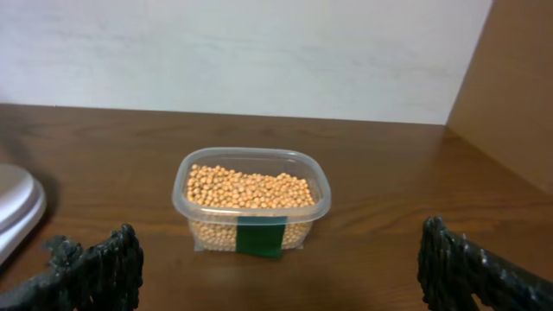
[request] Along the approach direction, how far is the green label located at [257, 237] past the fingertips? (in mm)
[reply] 146 mm
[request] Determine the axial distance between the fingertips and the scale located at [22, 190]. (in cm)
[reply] 18.0 cm
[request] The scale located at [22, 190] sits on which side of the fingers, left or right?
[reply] Left
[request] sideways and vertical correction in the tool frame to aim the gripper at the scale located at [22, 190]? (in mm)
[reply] Left: 270 mm / down: 87 mm
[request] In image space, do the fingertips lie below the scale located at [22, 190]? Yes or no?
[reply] Yes
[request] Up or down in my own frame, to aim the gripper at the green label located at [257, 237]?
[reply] Down
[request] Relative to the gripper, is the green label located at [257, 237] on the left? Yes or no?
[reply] Yes
